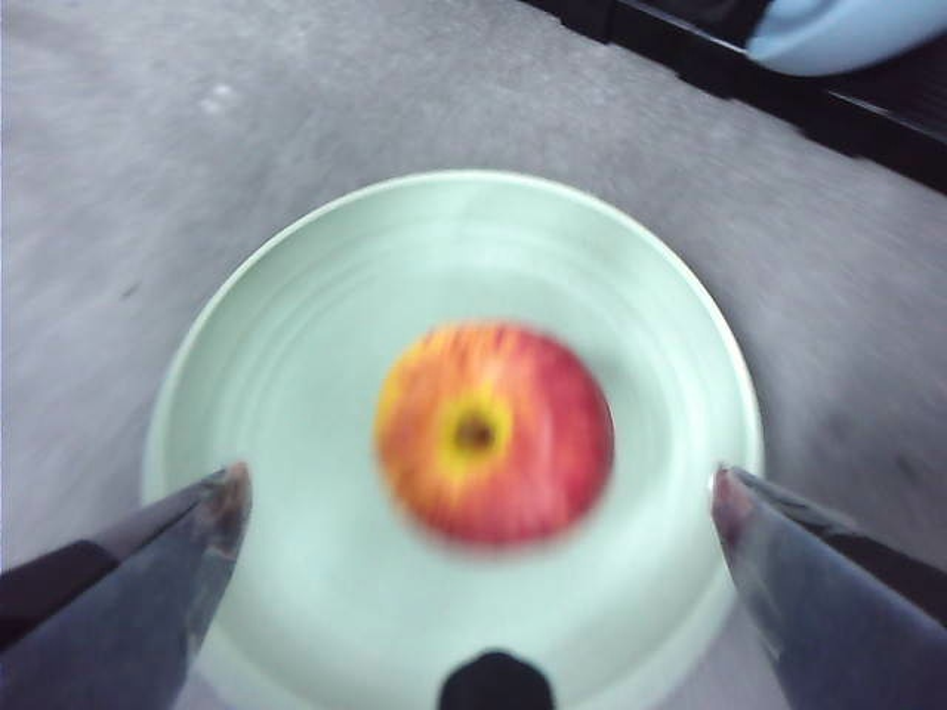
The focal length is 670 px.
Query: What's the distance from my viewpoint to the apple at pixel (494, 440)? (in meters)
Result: 0.170 meters.
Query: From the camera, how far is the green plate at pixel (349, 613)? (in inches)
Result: 8.8 inches.
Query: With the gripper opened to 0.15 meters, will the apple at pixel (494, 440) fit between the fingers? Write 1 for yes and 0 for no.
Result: 1
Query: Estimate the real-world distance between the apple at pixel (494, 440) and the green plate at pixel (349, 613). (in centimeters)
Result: 9.7 centimeters.
